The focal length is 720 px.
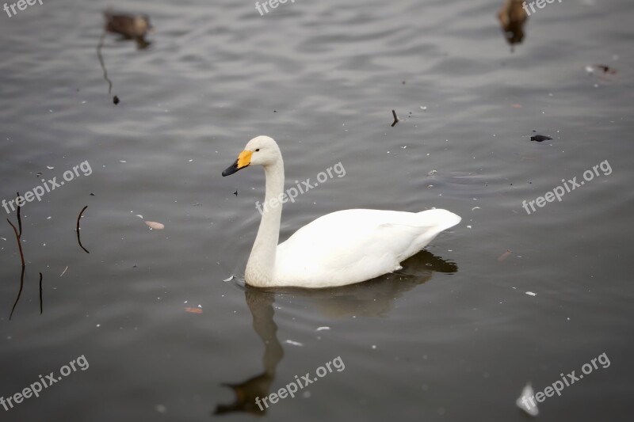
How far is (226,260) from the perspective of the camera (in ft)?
25.1

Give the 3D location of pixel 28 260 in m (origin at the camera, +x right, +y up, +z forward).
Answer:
(-3.01, -0.51, 7.54)

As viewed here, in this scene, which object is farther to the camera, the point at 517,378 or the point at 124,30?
the point at 124,30

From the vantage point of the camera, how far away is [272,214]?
23.0 feet

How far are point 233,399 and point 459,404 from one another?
1.77 m

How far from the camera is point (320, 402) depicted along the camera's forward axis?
566cm

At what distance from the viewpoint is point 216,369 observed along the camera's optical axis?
603 cm

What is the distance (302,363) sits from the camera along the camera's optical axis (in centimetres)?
608

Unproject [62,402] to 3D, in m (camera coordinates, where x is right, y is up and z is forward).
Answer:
(-2.02, -1.52, 5.72)

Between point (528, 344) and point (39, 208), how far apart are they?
5.74 metres

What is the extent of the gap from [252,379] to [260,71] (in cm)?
769

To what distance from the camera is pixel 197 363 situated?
20.1ft

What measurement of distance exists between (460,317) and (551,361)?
91cm

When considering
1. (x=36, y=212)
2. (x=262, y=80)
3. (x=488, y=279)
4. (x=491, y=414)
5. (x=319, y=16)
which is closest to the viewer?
(x=491, y=414)

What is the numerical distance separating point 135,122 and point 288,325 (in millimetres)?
5429

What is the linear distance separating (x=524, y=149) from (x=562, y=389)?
4631 millimetres

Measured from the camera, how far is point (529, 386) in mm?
5691

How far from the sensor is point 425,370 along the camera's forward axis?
5.91 meters

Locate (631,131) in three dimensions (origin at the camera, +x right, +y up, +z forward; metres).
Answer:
(4.27, 1.09, 9.80)

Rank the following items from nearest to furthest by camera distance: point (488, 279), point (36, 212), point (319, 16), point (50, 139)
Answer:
point (488, 279) < point (36, 212) < point (50, 139) < point (319, 16)

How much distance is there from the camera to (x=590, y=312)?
6539mm

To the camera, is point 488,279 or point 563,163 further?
point 563,163
